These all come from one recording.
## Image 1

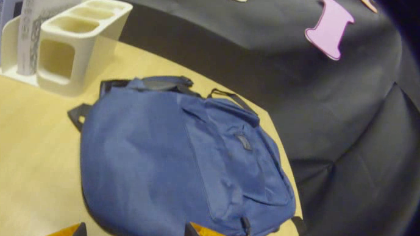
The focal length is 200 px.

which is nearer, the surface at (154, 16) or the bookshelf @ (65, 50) bookshelf @ (65, 50)
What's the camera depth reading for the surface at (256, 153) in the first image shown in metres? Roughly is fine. 0.42
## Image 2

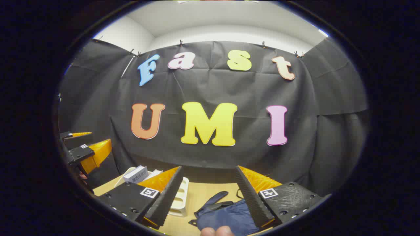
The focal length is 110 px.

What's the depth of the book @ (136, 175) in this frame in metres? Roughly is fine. 0.33
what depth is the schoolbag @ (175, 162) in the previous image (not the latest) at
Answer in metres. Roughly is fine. 0.26
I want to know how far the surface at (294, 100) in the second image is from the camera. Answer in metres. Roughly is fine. 0.62
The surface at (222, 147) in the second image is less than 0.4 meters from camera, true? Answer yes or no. No
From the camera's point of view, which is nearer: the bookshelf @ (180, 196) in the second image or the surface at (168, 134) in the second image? bookshelf @ (180, 196) in the second image
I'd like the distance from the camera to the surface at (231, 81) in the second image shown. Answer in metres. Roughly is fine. 0.69
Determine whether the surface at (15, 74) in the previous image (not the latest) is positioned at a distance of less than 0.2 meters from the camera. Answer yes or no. No
